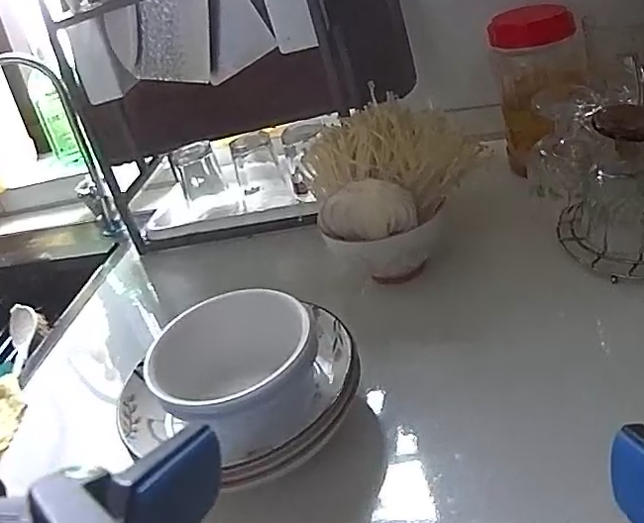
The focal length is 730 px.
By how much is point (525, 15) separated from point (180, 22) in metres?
0.352

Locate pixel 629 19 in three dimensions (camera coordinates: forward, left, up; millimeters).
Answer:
(722, -332, 269)

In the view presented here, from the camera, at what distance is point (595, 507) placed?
15.57 inches

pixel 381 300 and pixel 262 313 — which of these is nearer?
pixel 262 313

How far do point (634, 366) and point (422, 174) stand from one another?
9.74 inches

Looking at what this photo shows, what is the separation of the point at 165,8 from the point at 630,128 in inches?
18.01

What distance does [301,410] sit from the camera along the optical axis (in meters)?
0.464

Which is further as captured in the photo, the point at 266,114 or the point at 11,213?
the point at 11,213

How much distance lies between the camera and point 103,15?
0.704m

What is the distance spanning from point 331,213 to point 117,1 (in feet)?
1.046

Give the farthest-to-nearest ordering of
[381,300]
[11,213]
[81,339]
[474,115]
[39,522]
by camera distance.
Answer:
[11,213]
[474,115]
[81,339]
[381,300]
[39,522]

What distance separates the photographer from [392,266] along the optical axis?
62.5 cm

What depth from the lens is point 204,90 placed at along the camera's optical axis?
0.797 metres

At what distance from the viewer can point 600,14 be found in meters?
0.730

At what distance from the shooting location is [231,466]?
0.447m

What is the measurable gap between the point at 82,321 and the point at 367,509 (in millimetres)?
436

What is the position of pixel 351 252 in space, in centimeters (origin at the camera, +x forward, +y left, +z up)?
(61.5, -2.4, 0.8)

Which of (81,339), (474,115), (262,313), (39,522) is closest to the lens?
(39,522)

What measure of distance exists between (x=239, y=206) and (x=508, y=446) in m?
0.486

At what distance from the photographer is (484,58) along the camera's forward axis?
799mm

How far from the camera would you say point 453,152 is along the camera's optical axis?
631 mm

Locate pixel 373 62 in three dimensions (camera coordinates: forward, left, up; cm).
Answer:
(76.0, -5.2, 21.2)

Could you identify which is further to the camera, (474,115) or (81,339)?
(474,115)
